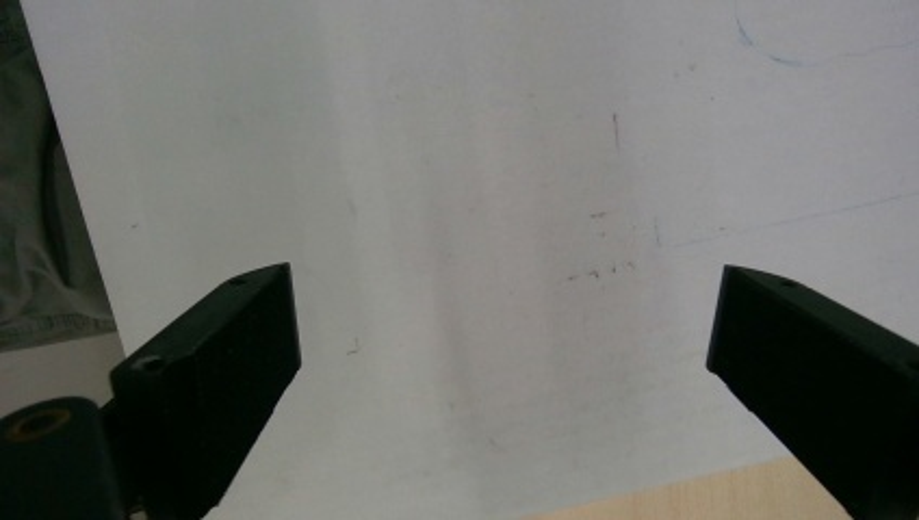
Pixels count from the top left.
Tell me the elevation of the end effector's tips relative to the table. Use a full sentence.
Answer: To bring its tips level with the table, the hand must descend 104 mm.
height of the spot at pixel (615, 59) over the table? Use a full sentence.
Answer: Measured up from the table, the spot at pixel (615, 59) is at 0 mm.
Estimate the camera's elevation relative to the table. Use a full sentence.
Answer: The lens's height over the table is 213 mm.
